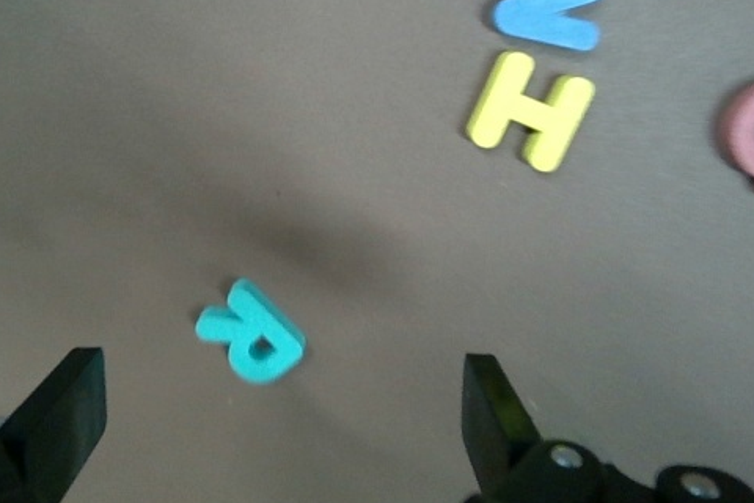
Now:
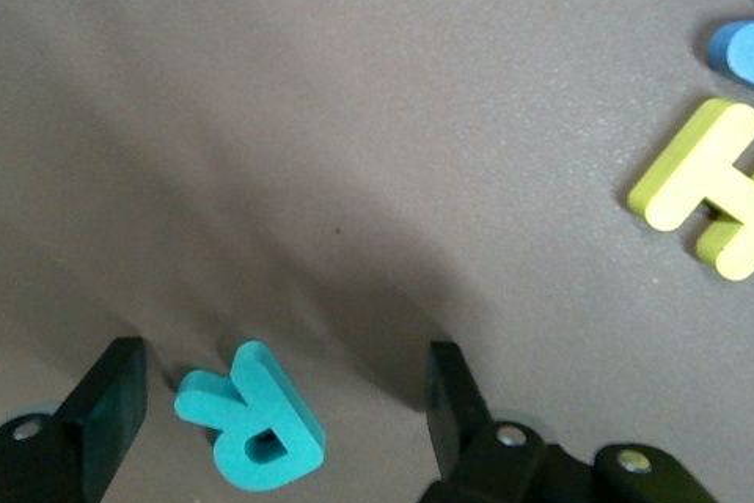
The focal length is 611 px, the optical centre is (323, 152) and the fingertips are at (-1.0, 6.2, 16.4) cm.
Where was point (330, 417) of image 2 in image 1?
[304, 321]
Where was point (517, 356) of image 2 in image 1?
[428, 258]
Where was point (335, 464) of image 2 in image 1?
[314, 353]
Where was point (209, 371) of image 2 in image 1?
[215, 304]
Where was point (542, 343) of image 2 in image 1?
[441, 245]
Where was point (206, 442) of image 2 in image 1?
[222, 354]
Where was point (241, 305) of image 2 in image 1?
[226, 255]
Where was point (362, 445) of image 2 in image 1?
[331, 337]
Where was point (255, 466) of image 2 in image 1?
[258, 364]
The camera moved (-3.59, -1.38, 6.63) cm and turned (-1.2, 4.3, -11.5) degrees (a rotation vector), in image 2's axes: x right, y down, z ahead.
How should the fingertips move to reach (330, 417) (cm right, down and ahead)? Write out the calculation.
Match in image 1: (304, 321)
Lens distortion: small
With the camera's turn undone = (304, 321) rotated by (1.2, -4.3, 11.5) degrees = (226, 297)
Disparity in y = 297 - 417 = -120 px
Pixels from centre = 297 - 152 = 145 px
Depth = (focal length * move down - pixels from centre * move ahead) / disparity = (611 * (-1.38) - 145 * 6.63) / (-120) = (-843.18 - 961.35) / (-120) = -1804.53 / (-120) = 15.0 cm
Right of the camera = (x - centre x) * depth / focal length = (330 - 323) * 15.0 / 611 = 0.2 cm
Down from the camera = (y - centre y) * depth / focal length = (417 - 152) * 15.0 / 611 = 6.5 cm
Offset = (right, down, depth) - fingertips = (0.2, 6.5, 15.0) - (-1.0, 6.2, 16.4) = (1.2, 0.3, -1.4) cm
Between the fingers? yes
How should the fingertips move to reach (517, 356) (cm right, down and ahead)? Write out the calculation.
Match in image 1: (428, 258)
Lens distortion: small
With the camera's turn undone = (428, 258) rotated by (1.2, -4.3, 11.5) degrees = (360, 258)
Disparity in x = 360 - 517 = -157 px
Pixels from centre = 360 - 323 = 37 px
Depth = (focal length * move right - pixels from centre * move ahead) / disparity = (611 * (-3.59) - 37 * 6.63) / (-157) = (-2193.49 - 245.31) / (-157) = -2438.8 / (-157) = 15.5 cm
Right of the camera = (x - centre x) * depth / focal length = (517 - 323) * 15.5 / 611 = 4.9 cm
Down from the camera = (y - centre y) * depth / focal length = (356 - 152) * 15.5 / 611 = 5.2 cm
Offset = (right, down, depth) - fingertips = (4.9, 5.2, 15.5) - (-1.0, 6.2, 16.4) = (5.9, -1.0, -0.9) cm
Between the fingers? no
